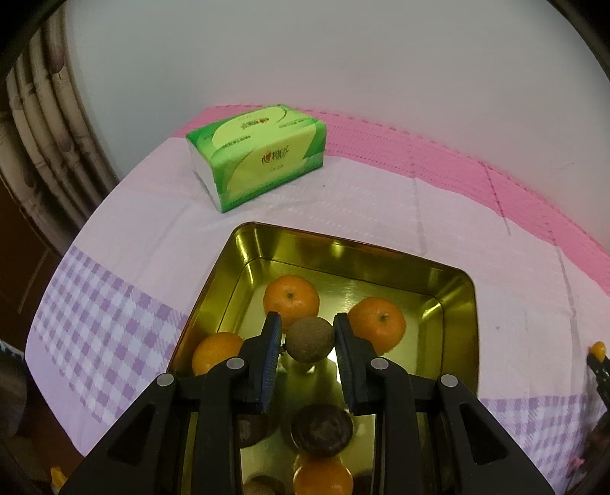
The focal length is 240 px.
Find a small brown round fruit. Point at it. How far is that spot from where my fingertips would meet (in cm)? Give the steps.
Where the fingertips would meet: pixel (305, 319), depth ≈ 13.1 cm
Small brown round fruit: pixel (310, 340), depth ≈ 10.5 cm
Forward = object depth − fingertip depth = 10.5 − 13.1 = -2.6 cm
Right of the fingertips ≈ 0.2 cm
Down from the fingertips ≈ 0.4 cm
Distance = √(forward² + right² + down²) = √((-2.6)² + 0.2² + 0.4²) = 2.6 cm
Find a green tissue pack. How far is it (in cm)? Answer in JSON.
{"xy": [257, 154], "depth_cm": 20.1}
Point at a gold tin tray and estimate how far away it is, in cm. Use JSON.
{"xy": [343, 255], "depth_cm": 16.2}
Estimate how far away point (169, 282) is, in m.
0.181
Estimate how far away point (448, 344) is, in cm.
14.8
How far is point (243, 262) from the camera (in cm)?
17.5
